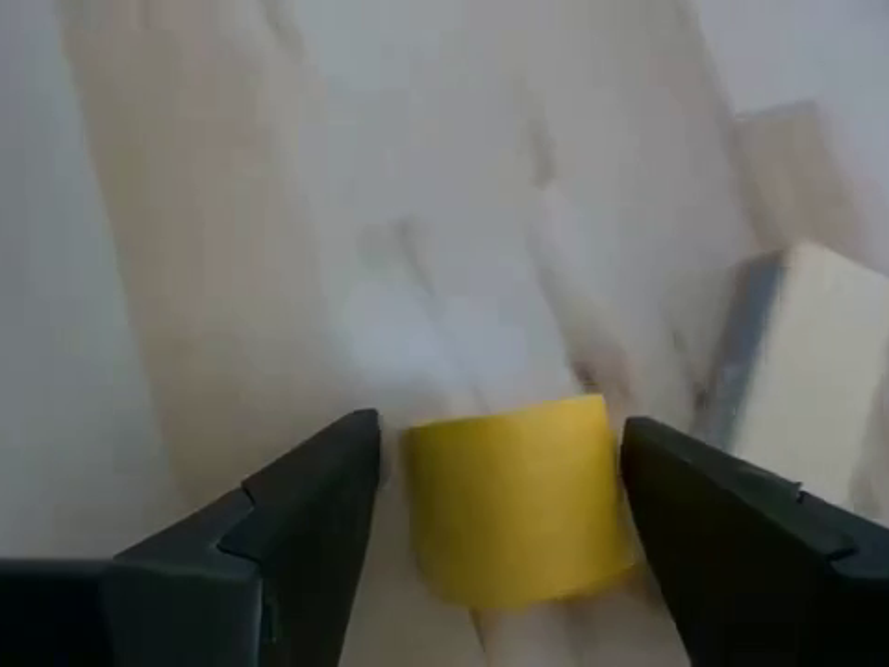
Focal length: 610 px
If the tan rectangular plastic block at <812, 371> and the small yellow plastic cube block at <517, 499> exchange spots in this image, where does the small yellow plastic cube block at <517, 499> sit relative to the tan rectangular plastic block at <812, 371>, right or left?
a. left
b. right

b

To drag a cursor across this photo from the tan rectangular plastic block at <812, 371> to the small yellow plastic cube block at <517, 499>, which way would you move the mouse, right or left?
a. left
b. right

a

